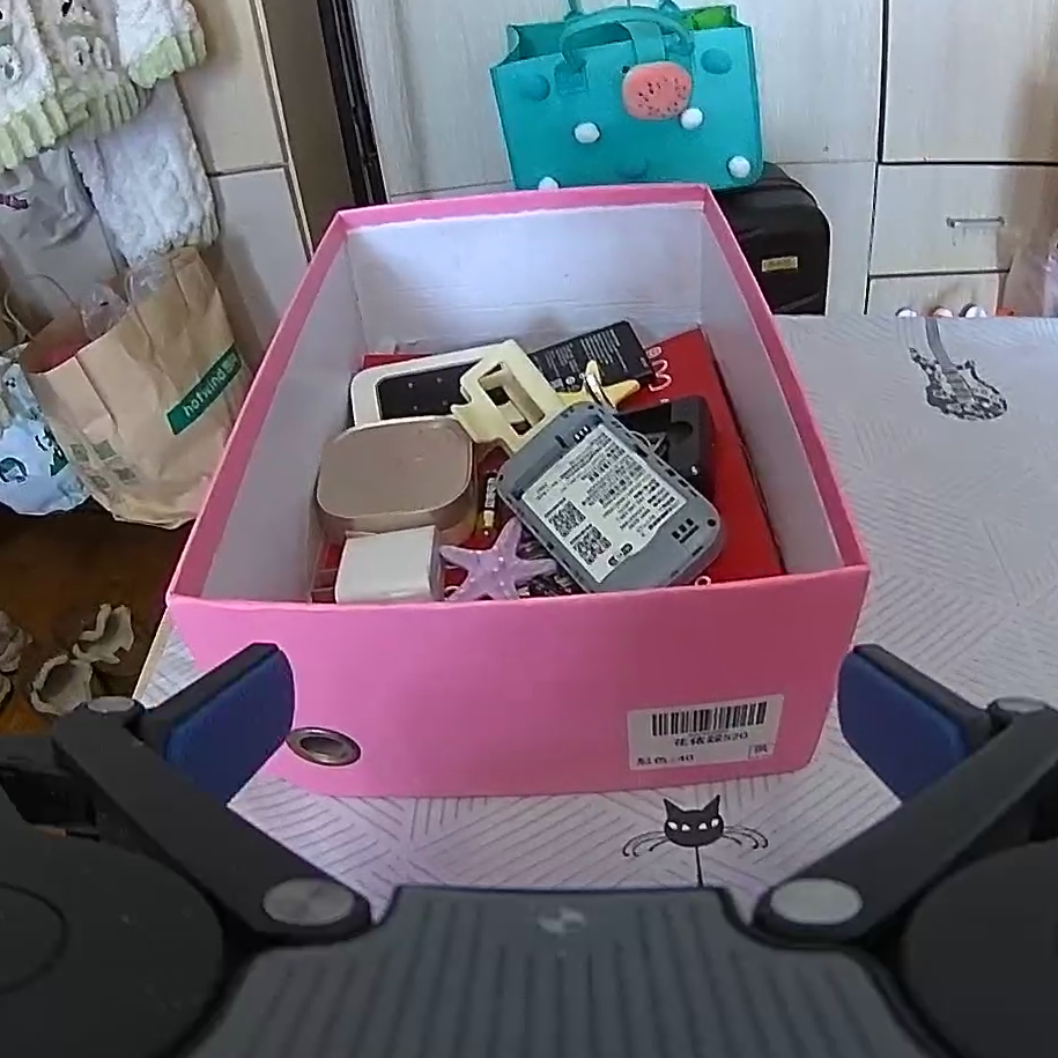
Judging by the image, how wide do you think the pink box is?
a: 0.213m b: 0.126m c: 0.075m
a
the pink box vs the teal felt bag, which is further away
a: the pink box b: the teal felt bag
b
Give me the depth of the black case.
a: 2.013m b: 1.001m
b
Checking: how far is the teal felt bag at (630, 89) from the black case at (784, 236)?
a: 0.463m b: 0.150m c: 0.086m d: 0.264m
d
